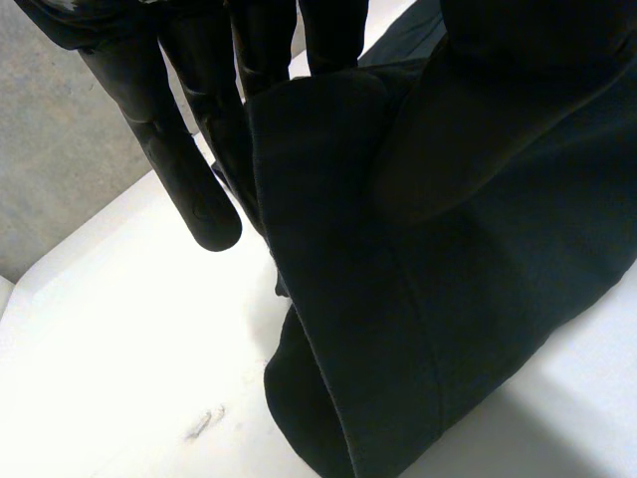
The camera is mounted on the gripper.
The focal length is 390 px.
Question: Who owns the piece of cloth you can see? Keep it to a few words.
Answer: Can't tell from a photo.

Question: What's the camera's distance to the surface at [154, 211] in inches? Leave out the unit.
Answer: 20.1

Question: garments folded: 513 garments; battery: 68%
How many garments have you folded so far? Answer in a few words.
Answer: 513 garments

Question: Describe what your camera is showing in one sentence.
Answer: Black gripper fingers are at a piece of dark fabric over a white surface, with a mottled grey area in the upper left.

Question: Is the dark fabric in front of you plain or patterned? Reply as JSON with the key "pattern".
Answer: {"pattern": "plain"}

Question: Looking at this photo, what's the depth of the surface at [134, 357] in inches? Leave out the unit.
Answer: 11.7

